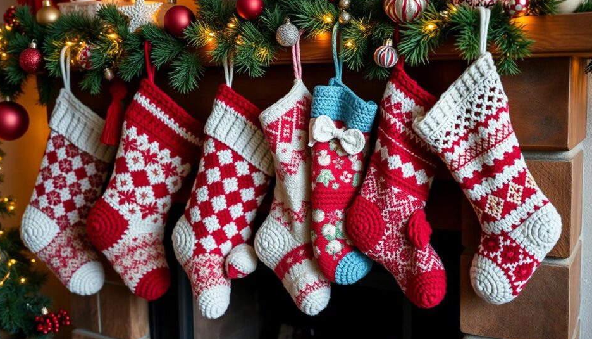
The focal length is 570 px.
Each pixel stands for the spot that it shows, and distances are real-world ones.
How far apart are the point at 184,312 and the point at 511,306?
0.92 m

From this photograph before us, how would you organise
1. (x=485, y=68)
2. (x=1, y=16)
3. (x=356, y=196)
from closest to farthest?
(x=485, y=68) → (x=356, y=196) → (x=1, y=16)

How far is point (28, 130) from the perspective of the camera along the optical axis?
6.93 ft

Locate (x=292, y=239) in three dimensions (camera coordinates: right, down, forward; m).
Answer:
(-0.01, 0.16, 1.27)

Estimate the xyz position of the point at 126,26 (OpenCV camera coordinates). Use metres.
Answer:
(-0.41, -0.35, 1.40)

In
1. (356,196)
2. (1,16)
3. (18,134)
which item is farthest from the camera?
(1,16)

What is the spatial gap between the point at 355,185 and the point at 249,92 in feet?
1.18

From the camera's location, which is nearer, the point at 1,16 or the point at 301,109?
the point at 301,109

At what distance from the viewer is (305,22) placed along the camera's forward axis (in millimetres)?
1162

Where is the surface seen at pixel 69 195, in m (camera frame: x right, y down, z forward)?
(-0.62, 0.07, 1.58)

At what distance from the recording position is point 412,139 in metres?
1.10

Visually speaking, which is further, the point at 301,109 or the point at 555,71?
the point at 301,109

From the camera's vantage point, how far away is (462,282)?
1160 mm

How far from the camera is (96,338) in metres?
1.77

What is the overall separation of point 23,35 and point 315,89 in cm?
93

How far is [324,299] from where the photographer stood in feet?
4.10

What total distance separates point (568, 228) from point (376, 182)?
37cm

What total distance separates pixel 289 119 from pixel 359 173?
0.19 metres

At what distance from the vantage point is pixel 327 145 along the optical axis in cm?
116

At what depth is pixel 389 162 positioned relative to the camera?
1.11 metres

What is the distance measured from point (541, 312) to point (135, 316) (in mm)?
1133

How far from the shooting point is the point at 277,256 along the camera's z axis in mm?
1299
